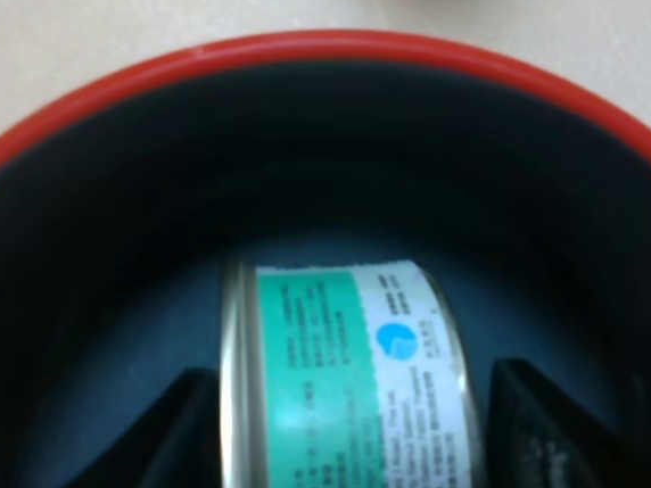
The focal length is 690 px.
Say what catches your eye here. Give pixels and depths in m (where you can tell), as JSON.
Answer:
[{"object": "red pot", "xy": [311, 49], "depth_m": 0.093}, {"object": "tin can", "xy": [334, 348]}]

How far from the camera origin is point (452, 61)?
95 millimetres

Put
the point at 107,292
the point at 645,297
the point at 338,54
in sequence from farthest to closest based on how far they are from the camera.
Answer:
1. the point at 107,292
2. the point at 645,297
3. the point at 338,54

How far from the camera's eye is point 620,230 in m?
0.12

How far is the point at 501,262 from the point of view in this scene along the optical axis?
15.0 cm

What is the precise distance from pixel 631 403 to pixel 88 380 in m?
0.11

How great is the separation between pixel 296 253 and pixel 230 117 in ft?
0.16

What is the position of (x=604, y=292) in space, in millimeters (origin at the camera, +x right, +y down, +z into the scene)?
(53, 9, 133)

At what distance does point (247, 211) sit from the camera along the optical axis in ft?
0.48

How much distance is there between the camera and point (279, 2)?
0.498 feet

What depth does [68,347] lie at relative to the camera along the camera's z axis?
0.14 meters

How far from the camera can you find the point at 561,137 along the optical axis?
0.342ft

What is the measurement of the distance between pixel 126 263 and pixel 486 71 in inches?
3.22

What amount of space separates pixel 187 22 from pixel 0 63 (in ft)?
0.13

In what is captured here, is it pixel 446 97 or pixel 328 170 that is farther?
pixel 328 170

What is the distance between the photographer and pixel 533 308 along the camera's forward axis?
15.2cm

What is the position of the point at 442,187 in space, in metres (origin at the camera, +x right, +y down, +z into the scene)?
(0.024, -0.012, 0.142)

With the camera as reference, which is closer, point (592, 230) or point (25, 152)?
point (25, 152)
